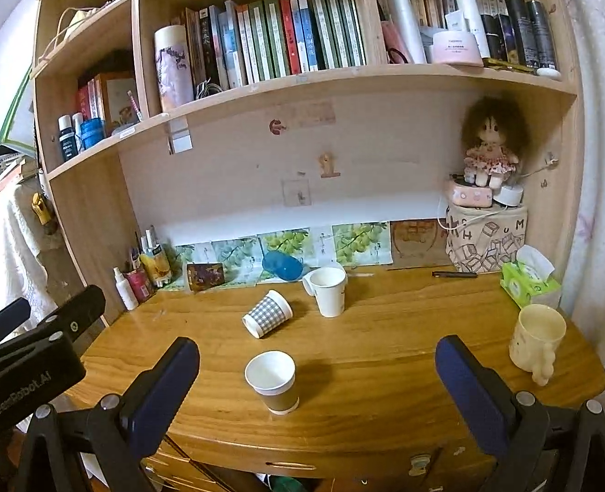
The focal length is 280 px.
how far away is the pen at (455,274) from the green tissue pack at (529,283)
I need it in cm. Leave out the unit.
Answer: 20.1
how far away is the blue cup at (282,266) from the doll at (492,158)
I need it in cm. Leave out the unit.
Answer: 58.3
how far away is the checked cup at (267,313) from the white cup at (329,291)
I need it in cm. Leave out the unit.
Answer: 13.0
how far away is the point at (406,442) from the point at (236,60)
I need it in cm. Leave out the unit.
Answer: 70.5
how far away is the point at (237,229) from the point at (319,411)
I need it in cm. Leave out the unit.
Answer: 56.7
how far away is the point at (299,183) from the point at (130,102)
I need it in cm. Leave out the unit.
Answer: 55.1
